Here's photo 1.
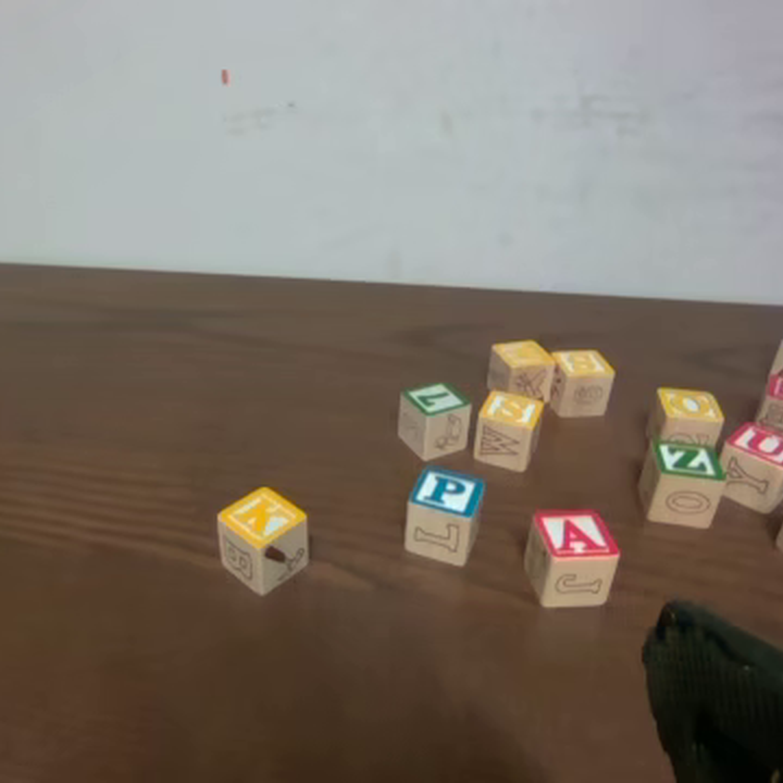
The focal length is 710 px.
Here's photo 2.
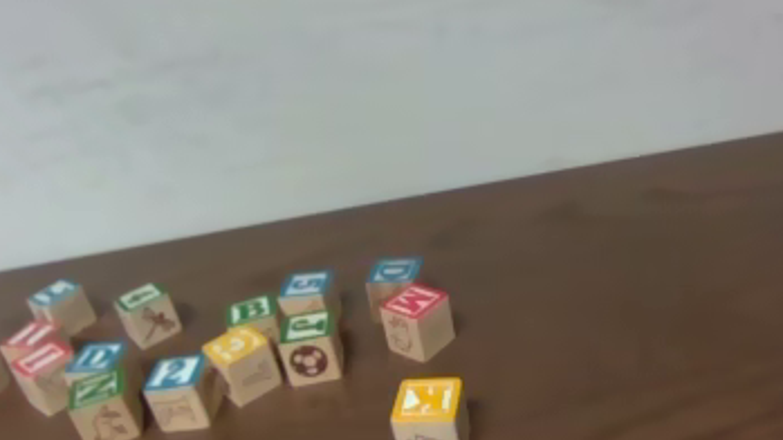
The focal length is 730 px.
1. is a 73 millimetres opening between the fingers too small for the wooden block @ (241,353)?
no
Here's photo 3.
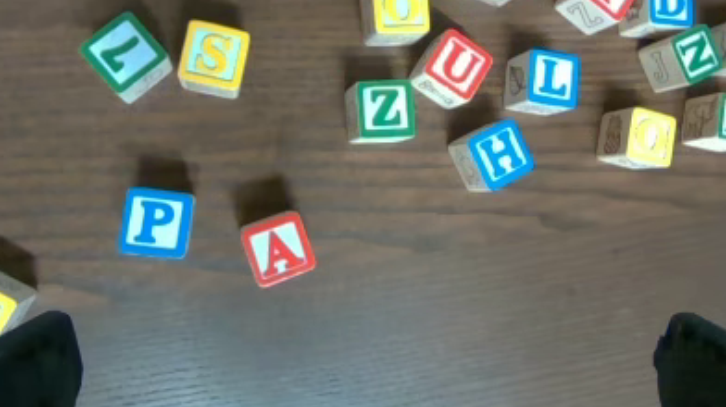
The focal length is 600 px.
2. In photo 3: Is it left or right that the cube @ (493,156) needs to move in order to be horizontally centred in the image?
left
